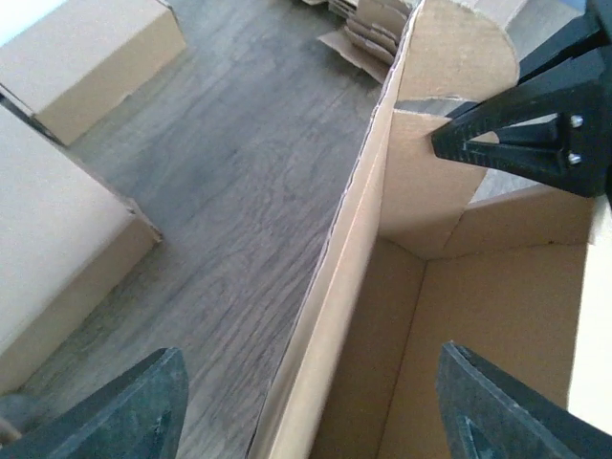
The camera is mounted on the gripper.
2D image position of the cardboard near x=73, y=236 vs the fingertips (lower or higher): higher
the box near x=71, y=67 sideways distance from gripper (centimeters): left by 23.8
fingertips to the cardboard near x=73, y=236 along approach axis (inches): 7.9
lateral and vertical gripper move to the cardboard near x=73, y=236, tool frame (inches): left by 7.6; down by 2.3
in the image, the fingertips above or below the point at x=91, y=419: above
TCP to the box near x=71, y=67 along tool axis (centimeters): 33.0
